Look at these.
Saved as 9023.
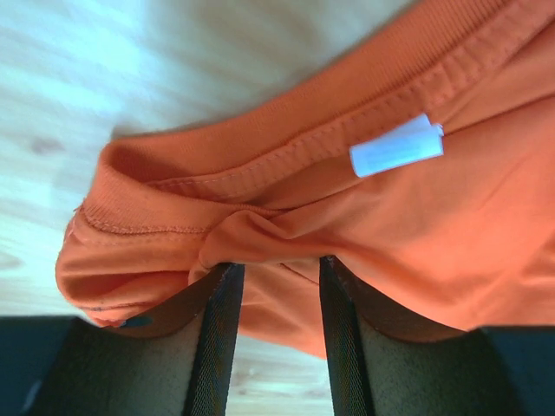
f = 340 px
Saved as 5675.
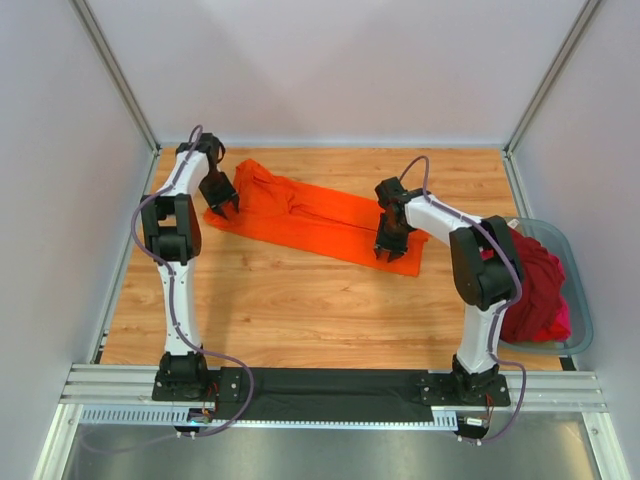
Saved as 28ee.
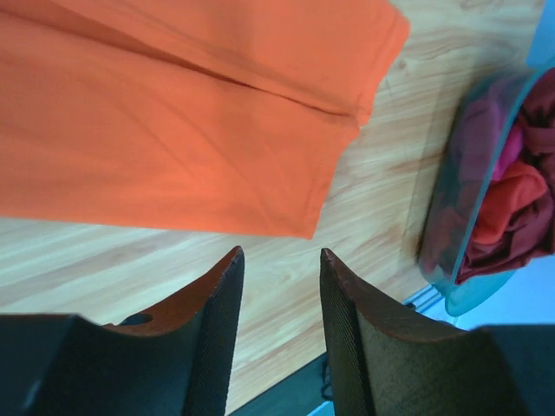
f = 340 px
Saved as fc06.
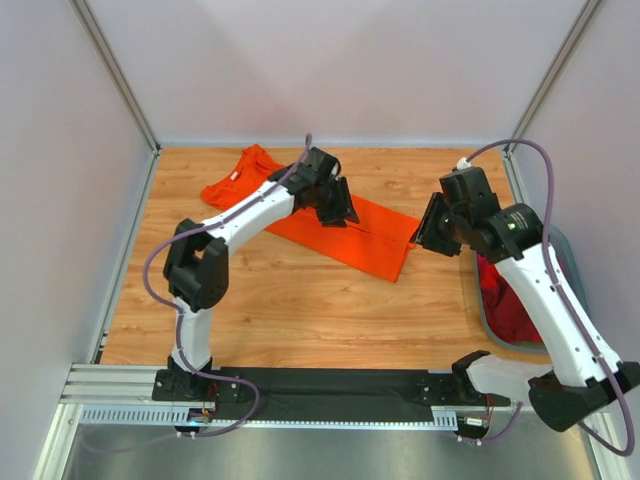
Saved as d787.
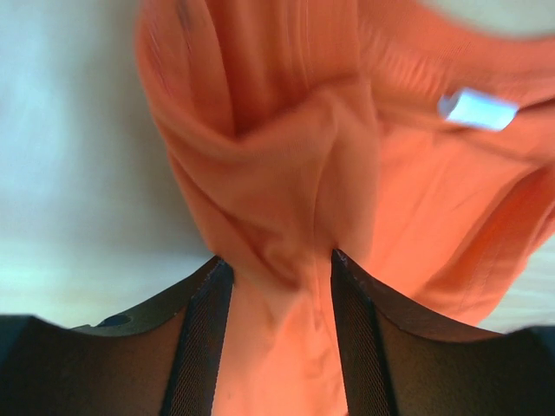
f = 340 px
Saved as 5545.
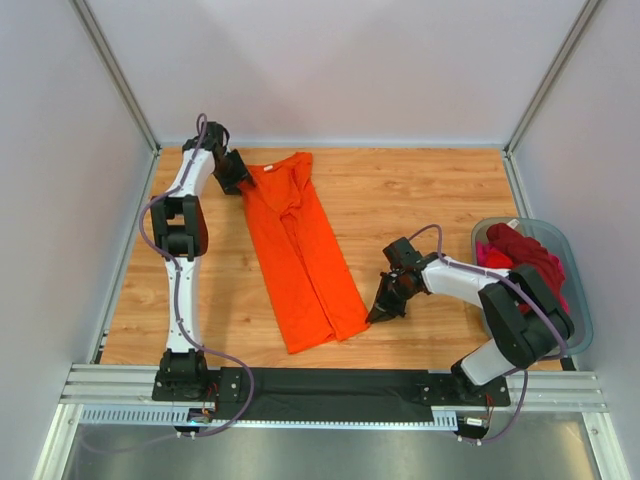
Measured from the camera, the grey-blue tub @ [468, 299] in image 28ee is 19.9 in away.
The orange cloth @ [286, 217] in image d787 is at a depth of 5.7 in.
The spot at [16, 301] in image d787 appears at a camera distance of 4.9 in.
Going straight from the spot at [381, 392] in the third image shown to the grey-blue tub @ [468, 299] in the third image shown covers 20.7 in.
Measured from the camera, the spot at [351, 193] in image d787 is 6.0 in away.
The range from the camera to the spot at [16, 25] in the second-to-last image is 3.3 in.
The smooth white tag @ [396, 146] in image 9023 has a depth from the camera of 4.2 in.
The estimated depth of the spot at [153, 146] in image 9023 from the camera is 4.3 in.
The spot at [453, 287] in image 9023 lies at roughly 7.0 in from the camera.
